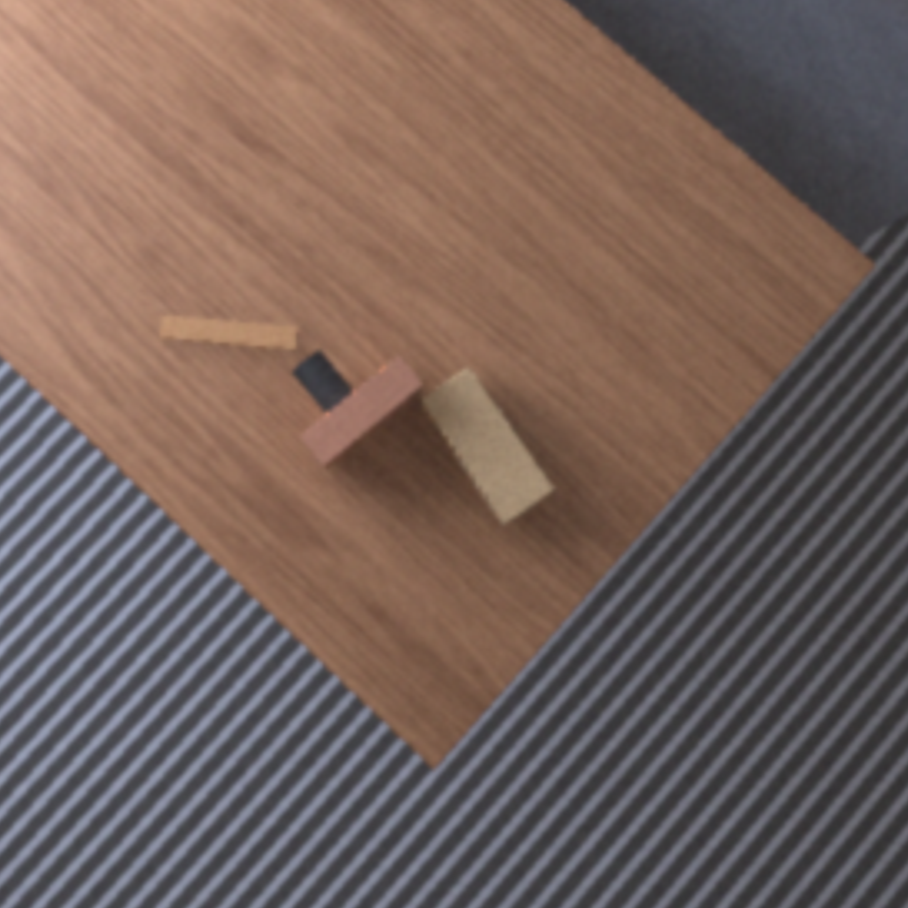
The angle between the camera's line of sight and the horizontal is 85 degrees.
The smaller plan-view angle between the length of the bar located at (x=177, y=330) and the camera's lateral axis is 5 degrees.
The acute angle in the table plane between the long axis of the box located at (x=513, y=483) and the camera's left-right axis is 55 degrees.
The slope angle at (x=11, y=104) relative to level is 0 degrees.
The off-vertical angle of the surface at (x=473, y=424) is 90 degrees.
